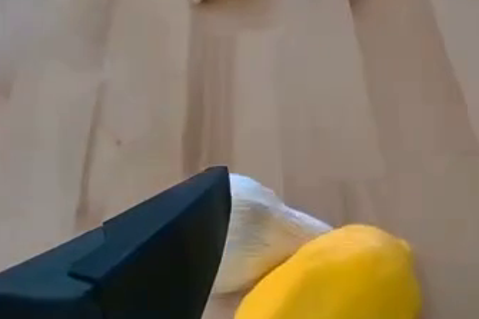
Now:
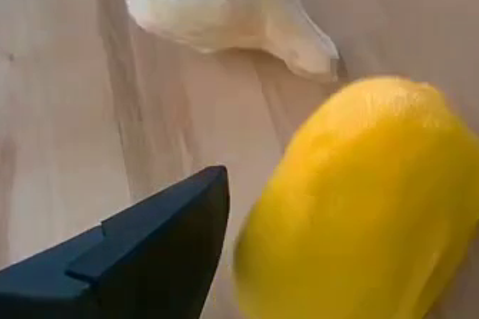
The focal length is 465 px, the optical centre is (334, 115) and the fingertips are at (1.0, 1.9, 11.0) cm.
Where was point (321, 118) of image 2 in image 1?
[311, 244]
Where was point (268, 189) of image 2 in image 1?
[268, 284]
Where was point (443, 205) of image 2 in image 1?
out of view
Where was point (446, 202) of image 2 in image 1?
[378, 318]
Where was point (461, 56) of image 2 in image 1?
[428, 212]
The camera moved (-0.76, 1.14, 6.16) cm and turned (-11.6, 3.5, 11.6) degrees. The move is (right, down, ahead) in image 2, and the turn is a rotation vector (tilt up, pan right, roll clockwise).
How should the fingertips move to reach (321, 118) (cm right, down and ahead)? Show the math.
Same point in image 1: (311, 244)
Lens distortion: small
With the camera's turn undone = (311, 244) rotated by (11.6, -3.5, -11.6) degrees = (300, 152)
Parallax in y = 152 - 118 = 34 px
Pixels from centre = 152 - 115 = 37 px
Depth = (focal length · move down - pixels from centre · move ahead) / parallax = (465 · 1.14 - 37 · 6.16) / 34 = (530.1 - 227.92) / 34 = 302.18 / 34 = 8.9 cm
Right of the camera = (x - centre x) · depth / focal length = (321 - 334) · 8.9 / 465 = -0.2 cm
Down from the camera = (y - centre y) · depth / focal length = (118 - 115) · 8.9 / 465 = 0.1 cm
From the fingertips = (right, down, depth) - fingertips = (-0.2, 0.1, 8.9) - (1.0, 1.9, 11.0) = (-1.2, -1.8, -2.1) cm
Between the fingers? no
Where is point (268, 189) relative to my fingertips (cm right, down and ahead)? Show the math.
Same point in image 1: (268, 284)
Lens distortion: small
With the camera's turn undone = (268, 284) rotated by (11.6, -3.5, -11.6) degrees = (268, 197)
Parallax in y = 197 - 189 = 8 px, too small to triangulate
Depth ≈ 9.4 cm
Right of the camera = (x - centre x) · depth / focal length = (268 - 334) · 9.4 / 465 = -1.3 cm
Down from the camera = (y - centre y) · depth / focal length = (189 - 115) · 9.4 / 465 = 1.5 cm
From the fingertips = (right, down, depth) - fingertips = (-1.3, 1.5, 9.4) - (1.0, 1.9, 11.0) = (-2.3, -0.4, -1.6) cm
Between the fingers? maybe
